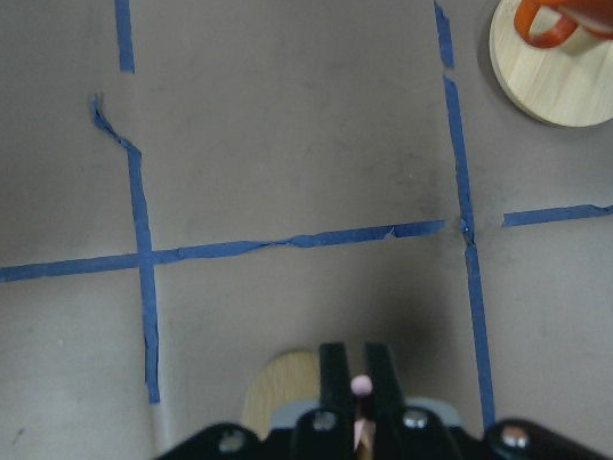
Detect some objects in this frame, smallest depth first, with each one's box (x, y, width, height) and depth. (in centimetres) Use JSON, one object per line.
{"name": "round wooden coaster", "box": [241, 350, 79, 89], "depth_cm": 32.4}
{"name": "blue tape", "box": [92, 96, 68, 308], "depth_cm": 37.3}
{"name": "blue tape", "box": [154, 220, 291, 44], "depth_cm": 39.1}
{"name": "blue tape", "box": [443, 75, 52, 353], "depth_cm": 39.4}
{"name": "blue tape", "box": [435, 1, 20, 67], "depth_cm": 40.2}

